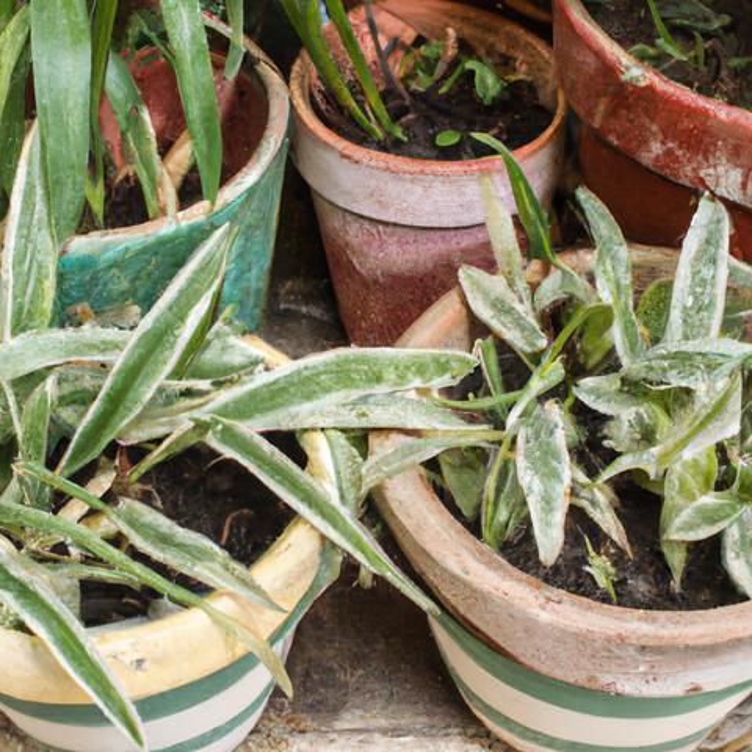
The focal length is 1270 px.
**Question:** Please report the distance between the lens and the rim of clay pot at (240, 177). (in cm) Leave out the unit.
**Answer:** 72.6

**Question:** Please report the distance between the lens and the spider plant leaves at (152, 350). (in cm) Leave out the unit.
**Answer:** 60.3

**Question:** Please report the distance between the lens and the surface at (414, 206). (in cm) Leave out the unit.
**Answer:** 78.5

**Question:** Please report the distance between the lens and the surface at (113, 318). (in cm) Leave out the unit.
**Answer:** 67.2

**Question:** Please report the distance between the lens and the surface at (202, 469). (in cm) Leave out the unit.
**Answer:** 68.0

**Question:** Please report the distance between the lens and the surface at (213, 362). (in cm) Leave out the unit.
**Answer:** 64.9

